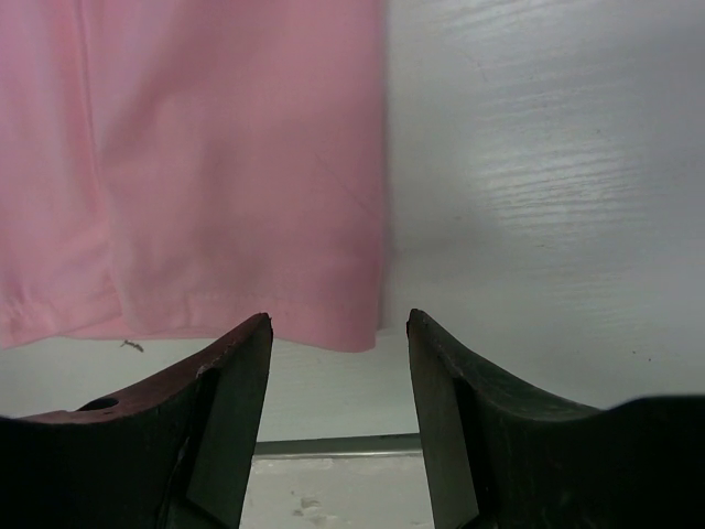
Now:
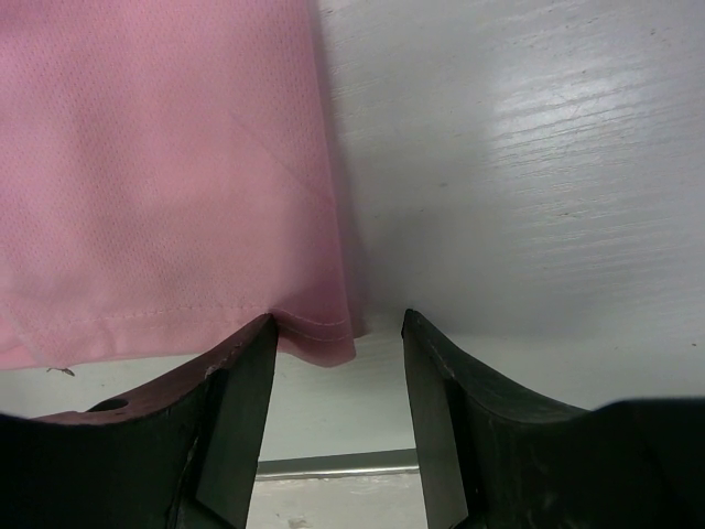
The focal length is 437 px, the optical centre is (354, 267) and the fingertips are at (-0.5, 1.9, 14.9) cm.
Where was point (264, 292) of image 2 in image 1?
[311, 288]
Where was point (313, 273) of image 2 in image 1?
[354, 274]
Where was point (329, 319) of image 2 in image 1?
[361, 311]
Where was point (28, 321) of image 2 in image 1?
[133, 293]
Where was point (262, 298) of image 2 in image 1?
[308, 293]
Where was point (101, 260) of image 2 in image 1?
[198, 252]
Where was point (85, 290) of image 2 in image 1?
[180, 274]
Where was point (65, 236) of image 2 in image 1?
[178, 232]
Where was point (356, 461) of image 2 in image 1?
[368, 444]
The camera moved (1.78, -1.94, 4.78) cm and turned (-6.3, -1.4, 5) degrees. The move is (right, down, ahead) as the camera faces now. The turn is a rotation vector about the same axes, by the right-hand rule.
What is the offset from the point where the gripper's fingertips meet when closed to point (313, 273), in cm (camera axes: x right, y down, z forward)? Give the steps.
In image 1: (354, 274)
Lens distortion: small
Without the rotation = (354, 274) rotated by (6.3, 1.4, -5) degrees = (363, 225)
Parallax in x = 363 - 313 = 50 px
Pixels from centre = 363 - 354 = 9 px
Depth = (focal length · move right - pixels from centre · move ahead) / parallax = (437 · 1.78 - 9 · 4.78) / 50 = (777.86 - 43.02) / 50 = 734.84 / 50 = 14.7 cm
Right of the camera = (x - centre x) · depth / focal length = (313 - 354) · 14.7 / 437 = -1.4 cm
Down from the camera = (y - centre y) · depth / focal length = (273 - 267) · 14.7 / 437 = 0.2 cm
Offset = (right, down, depth) - fingertips = (-1.4, 0.2, 14.7) - (-0.5, 1.9, 14.9) = (-0.9, -1.7, -0.2) cm
Would closing now pinch that exact spot? maybe
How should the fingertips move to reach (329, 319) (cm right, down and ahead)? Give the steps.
In image 1: (361, 311)
Lens distortion: small
Without the rotation = (361, 311) rotated by (6.3, 1.4, -5) degrees = (373, 262)
Parallax in y = 262 - 319 = -57 px
Pixels from centre = 262 - 267 = -5 px
Depth = (focal length · move down - pixels from centre · move ahead) / parallax = (437 · (-1.94) - (-5) · 4.78) / (-57) = (-847.78 - (-23.9)) / (-57) = -823.88 / (-57) = 14.5 cm
Right of the camera = (x - centre x) · depth / focal length = (329 - 354) · 14.5 / 437 = -0.8 cm
Down from the camera = (y - centre y) · depth / focal length = (319 - 267) · 14.5 / 437 = 1.7 cm
Offset = (right, down, depth) - fingertips = (-0.8, 1.7, 14.5) - (-0.5, 1.9, 14.9) = (-0.3, -0.2, -0.4) cm
Would closing now pinch that exact spot? yes
